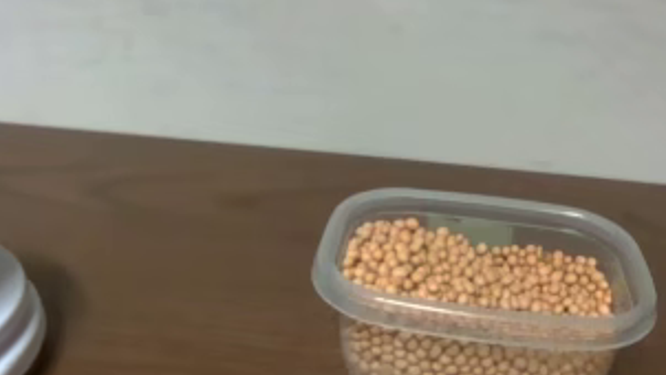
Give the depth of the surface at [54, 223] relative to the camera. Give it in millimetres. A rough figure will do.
503 mm

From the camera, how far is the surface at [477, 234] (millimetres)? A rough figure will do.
390 mm

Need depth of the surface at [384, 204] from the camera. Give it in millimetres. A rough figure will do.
390 mm

